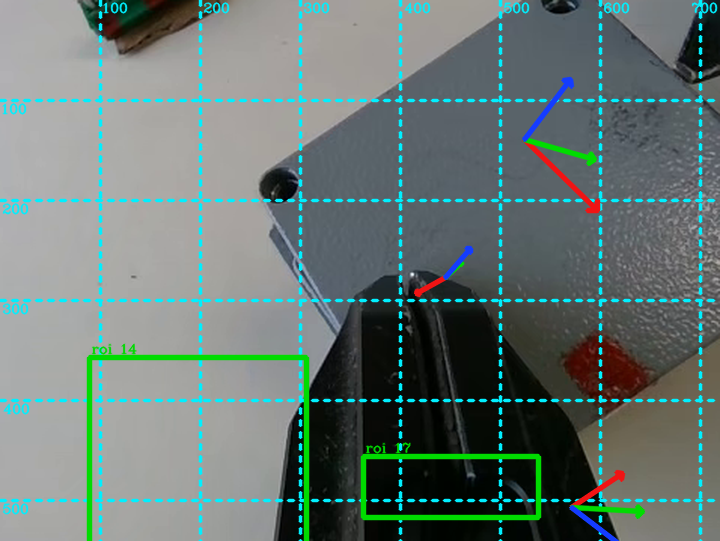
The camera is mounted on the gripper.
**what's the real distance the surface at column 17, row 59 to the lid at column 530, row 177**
Roughly 202 mm.

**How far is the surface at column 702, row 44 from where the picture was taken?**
Roughly 114 mm.

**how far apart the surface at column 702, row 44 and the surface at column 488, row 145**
Roughly 48 mm.

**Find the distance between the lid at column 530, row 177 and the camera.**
Roughly 106 mm.

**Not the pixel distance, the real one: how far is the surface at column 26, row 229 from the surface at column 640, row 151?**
Roughly 186 mm.

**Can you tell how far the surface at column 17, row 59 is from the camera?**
Roughly 215 mm.

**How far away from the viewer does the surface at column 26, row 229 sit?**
Roughly 195 mm.

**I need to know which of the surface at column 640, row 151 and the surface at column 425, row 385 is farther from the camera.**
The surface at column 640, row 151.

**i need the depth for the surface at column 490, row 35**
Roughly 116 mm.

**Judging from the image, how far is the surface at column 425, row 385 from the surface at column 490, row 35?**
Roughly 77 mm.

